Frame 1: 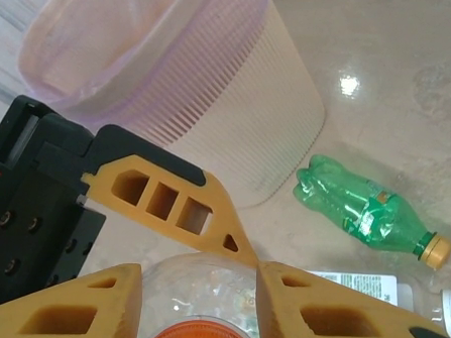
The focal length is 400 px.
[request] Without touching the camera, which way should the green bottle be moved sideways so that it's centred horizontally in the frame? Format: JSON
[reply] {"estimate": "left"}
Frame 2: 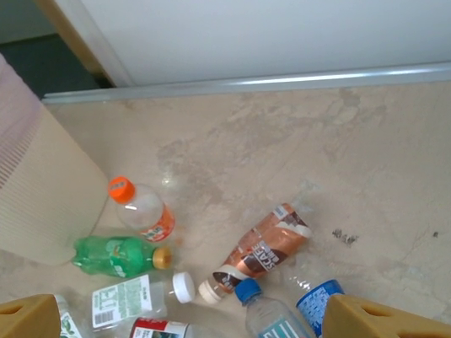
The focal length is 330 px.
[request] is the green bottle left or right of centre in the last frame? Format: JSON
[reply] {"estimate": "left"}
